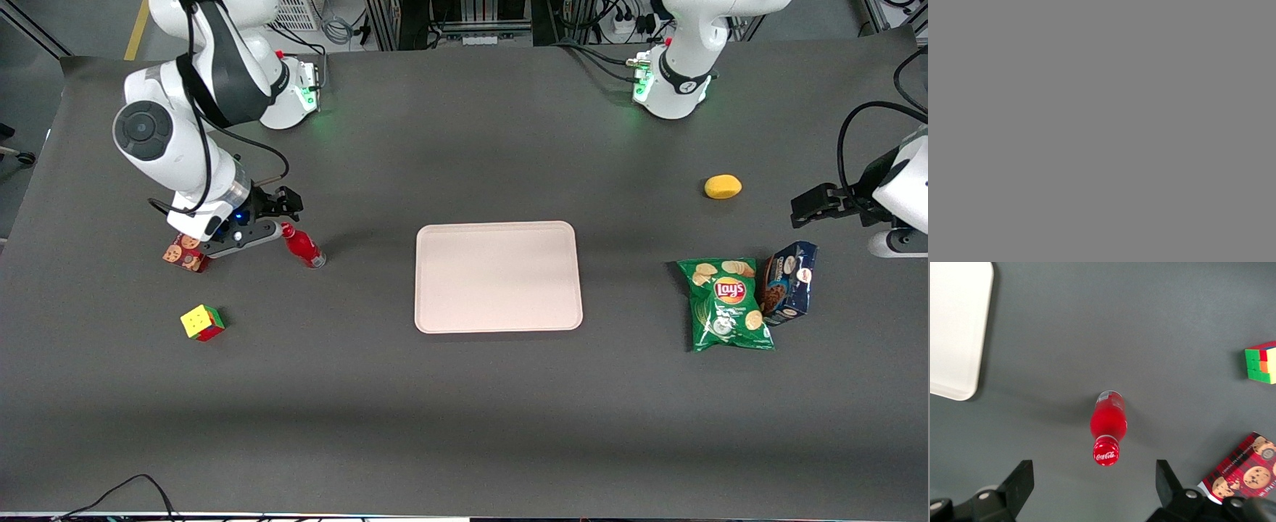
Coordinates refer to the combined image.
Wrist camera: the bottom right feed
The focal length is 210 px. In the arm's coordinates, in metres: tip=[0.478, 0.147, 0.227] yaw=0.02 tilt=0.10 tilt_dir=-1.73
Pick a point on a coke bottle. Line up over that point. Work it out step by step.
Coke bottle: at (1108, 424)
Where the gripper would land: (1101, 402)
Error right in the image ≈ 0.012 m
Error up in the image ≈ -0.013 m
Image right, in the arm's axes = (cos(yaw), sin(yaw)) = (cos(0.02), sin(0.02)) = (1.000, 0.020)
Image up, in the arm's axes = (-sin(yaw), cos(yaw)) = (-0.020, 1.000)
Move = error right × image right + error up × image up = 0.012 × (1.000, 0.020) + (-0.013) × (-0.020, 1.000) = (0.012, -0.013) m
Target = tip + move = (0.478, 0.147) + (0.012, -0.013) = (0.490, 0.134) m
Length of the move = √(0.012² + (-0.013)²) = 0.018 m
Lined up already (within 0.02 m)? 0.018 < 0.02, so yes
